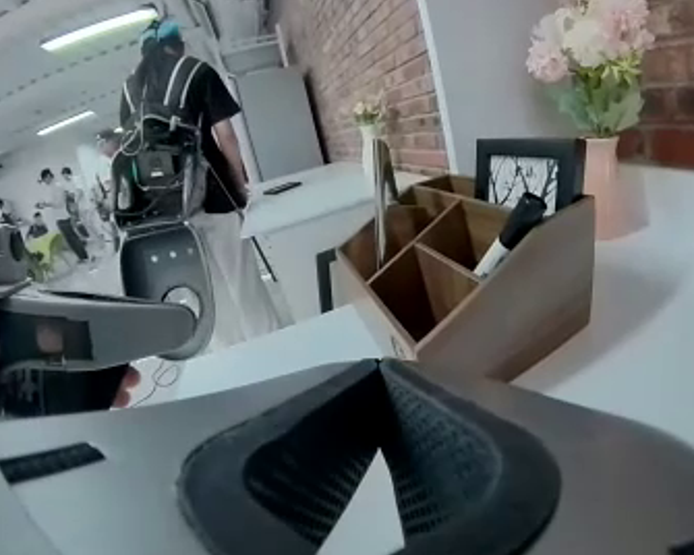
> Estimate the real-world distance between the surface at <568, 363> and the surface at <641, 309>. In centimetres, please.
They're about 9.6 cm apart.
> Give the pixel coordinates of the brown wooden divided box. Answer NOT_FOUND if you can't see it.
<523, 293>
